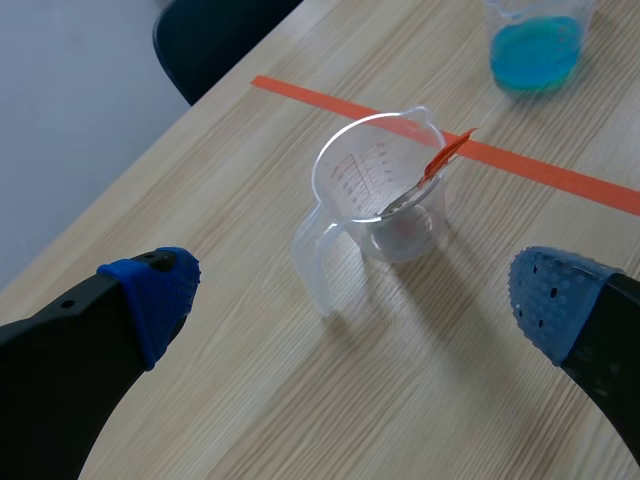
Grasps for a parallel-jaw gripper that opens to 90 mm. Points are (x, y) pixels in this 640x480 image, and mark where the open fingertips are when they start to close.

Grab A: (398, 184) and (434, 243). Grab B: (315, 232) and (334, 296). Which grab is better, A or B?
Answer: A

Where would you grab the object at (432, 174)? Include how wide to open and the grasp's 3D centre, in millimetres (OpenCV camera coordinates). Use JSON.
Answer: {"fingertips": [[400, 200], [470, 191]], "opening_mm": 46, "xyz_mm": [75, -34, 265]}

